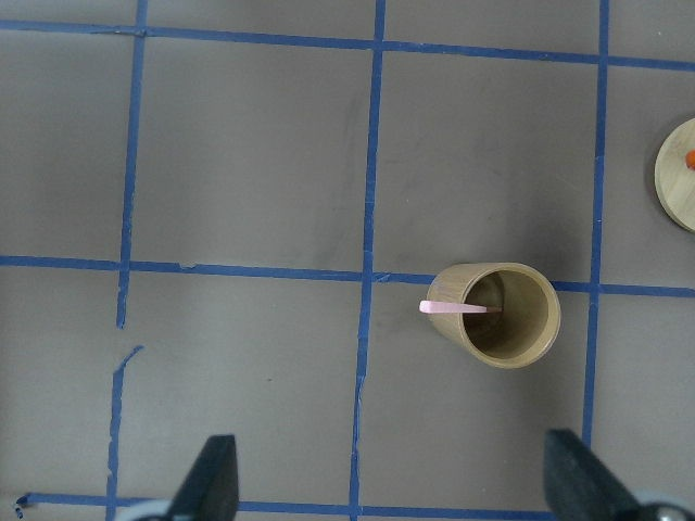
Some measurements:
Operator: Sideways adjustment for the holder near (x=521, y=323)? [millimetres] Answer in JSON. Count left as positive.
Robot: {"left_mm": -142}
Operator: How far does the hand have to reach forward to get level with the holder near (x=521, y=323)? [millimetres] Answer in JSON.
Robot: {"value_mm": 292}
